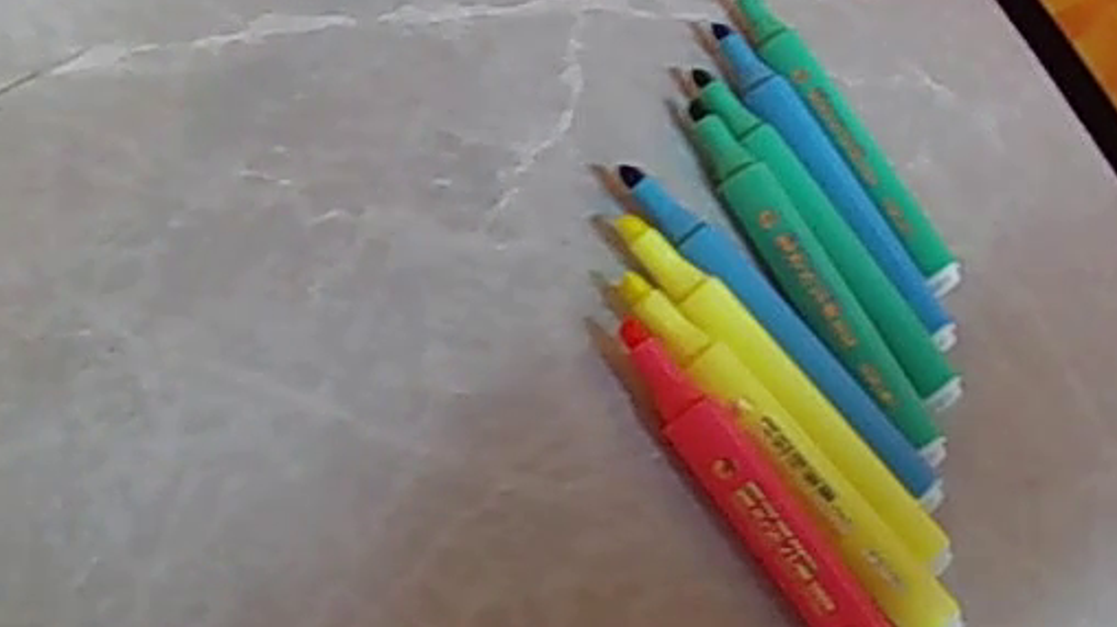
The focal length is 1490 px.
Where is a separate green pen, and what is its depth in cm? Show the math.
Location: (747, 189)
Edge pixels: (698, 117), (933, 461)
Apparent size = √((933 - 698)² + (461 - 117)²) = 417 px
Physical size ≈ 11.7 cm
Depth = focal length · physical size / apparent size = 1490 · 11.7 / 417 = 41.8 cm
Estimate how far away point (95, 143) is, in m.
0.268
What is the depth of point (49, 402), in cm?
24.0
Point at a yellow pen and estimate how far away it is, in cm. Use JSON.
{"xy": [883, 564], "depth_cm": 36.7}
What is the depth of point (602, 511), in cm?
32.6
